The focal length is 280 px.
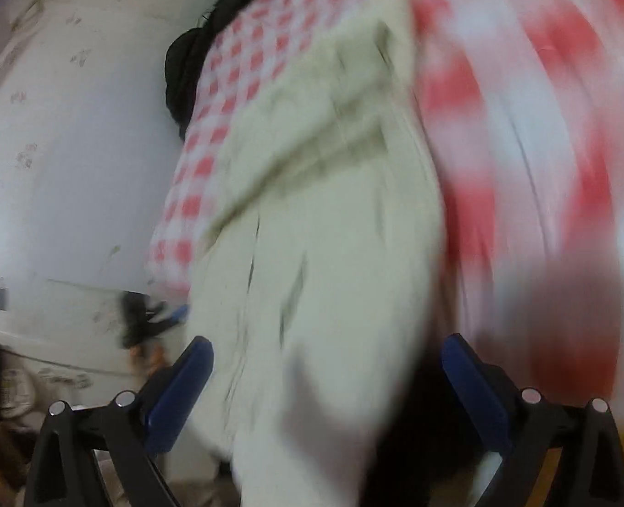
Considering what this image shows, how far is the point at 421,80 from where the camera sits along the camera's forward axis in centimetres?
18.0

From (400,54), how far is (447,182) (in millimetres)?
140

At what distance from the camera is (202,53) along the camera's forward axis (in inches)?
30.84

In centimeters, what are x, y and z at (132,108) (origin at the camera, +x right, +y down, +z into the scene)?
(-74.1, -58.7, 85.8)

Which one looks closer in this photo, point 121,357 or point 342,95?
point 342,95

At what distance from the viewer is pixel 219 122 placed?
715 mm

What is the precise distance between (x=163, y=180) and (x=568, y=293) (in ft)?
3.73

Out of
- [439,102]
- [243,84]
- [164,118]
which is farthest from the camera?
[164,118]

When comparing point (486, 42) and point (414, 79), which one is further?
point (414, 79)

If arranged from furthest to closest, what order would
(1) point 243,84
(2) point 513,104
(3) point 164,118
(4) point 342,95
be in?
(3) point 164,118, (1) point 243,84, (4) point 342,95, (2) point 513,104

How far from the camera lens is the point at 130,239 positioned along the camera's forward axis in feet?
2.80

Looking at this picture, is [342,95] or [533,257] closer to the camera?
[533,257]

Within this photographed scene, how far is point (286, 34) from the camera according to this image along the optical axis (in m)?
0.58

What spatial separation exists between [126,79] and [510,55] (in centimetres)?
132.4

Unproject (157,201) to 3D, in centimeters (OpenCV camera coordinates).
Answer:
(-57.8, -19.2, 92.4)

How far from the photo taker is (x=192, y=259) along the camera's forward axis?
618 mm

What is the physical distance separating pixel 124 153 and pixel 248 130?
0.83 meters

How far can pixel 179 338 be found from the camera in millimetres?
604

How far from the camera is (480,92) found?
0.14 m

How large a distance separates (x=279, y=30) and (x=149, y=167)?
0.68 metres

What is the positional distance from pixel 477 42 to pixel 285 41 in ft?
2.04

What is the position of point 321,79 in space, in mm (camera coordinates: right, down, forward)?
(7, -182, 254)

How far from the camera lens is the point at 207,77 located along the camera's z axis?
2.625ft
